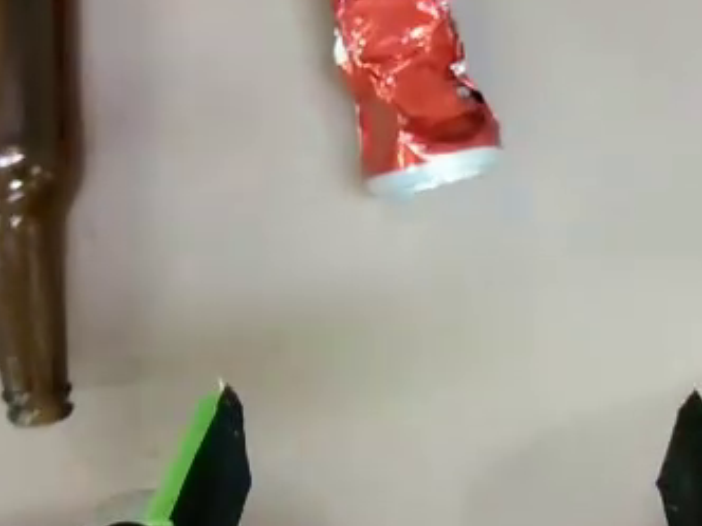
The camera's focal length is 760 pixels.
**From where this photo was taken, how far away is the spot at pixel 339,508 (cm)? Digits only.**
30.7

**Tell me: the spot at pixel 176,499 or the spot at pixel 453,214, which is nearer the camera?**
spot at pixel 176,499

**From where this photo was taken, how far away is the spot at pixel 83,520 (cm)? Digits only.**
29.0

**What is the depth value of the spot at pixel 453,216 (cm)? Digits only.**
31.3

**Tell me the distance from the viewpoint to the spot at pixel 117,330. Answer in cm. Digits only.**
29.1

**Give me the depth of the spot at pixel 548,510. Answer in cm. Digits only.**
32.3

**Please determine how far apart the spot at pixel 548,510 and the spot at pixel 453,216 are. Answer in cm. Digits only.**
13.9

